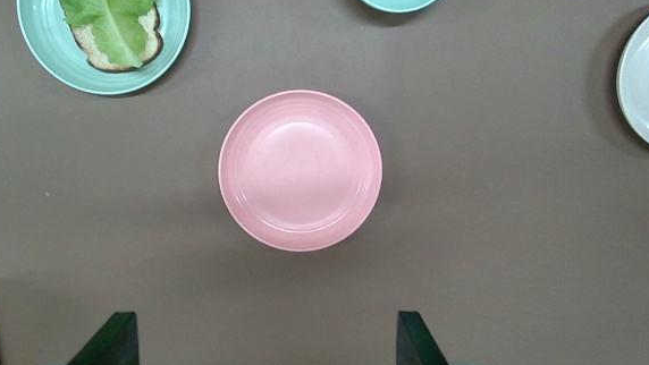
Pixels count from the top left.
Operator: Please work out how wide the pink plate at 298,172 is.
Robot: Around 19.6 centimeters
